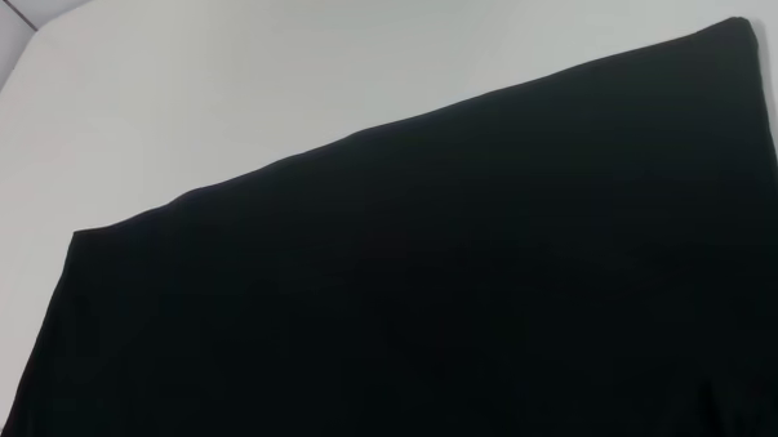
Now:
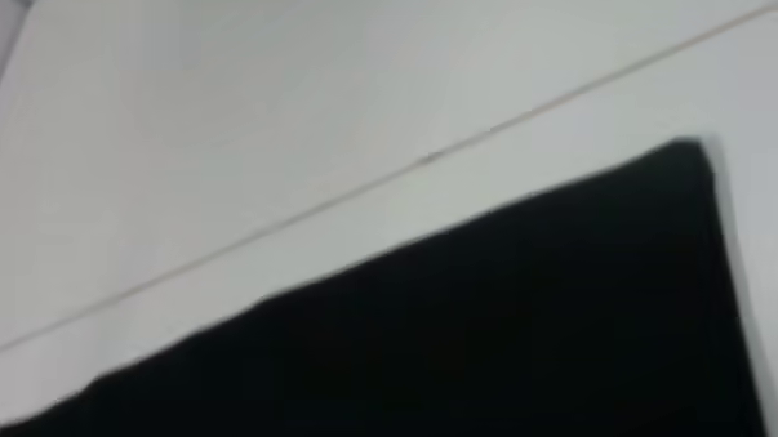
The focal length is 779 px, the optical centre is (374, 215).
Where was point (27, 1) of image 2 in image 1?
[36, 20]
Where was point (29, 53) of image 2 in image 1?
[32, 79]
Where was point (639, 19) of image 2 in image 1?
out of view
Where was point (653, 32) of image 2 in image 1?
out of view
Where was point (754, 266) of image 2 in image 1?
out of view
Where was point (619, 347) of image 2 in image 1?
out of view
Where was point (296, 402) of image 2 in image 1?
out of view
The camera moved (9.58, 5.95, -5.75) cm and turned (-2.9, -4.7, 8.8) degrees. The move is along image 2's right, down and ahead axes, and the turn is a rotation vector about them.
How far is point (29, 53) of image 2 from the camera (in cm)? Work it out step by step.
In image 1: (32, 79)
Lens distortion: small
With the camera's turn undone = (32, 79) rotated by (2.9, 4.7, -8.8) degrees = (84, 91)
Disparity in x = 84 − 29 = 55 px
Pixels from centre = 84 − 374 = -290 px
Depth = (focal length × move right − pixels from centre × move ahead) ÷ disparity = (779 × 9.58 − (-290) × (-5.75)) ÷ 55 = (7462.82 − 1667.5) ÷ 55 = 5795.32 ÷ 55 = 105.4 cm
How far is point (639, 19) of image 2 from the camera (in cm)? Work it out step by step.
In image 1: out of view, so can't triangulate
Depth by eye ≈ 37.5 cm
